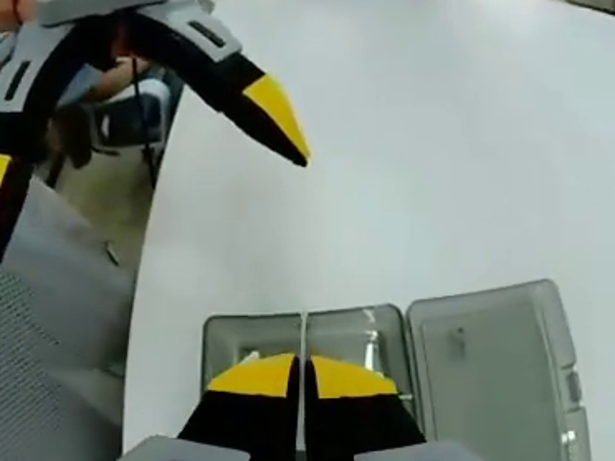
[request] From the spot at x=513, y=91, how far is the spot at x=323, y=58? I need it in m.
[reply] 0.248
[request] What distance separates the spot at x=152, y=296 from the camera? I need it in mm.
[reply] 257
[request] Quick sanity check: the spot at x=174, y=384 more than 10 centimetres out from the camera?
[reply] Yes
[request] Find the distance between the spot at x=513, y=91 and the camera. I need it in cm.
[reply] 35.5
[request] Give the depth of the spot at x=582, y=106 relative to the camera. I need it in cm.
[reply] 33.8
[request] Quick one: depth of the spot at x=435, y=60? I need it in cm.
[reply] 39.4
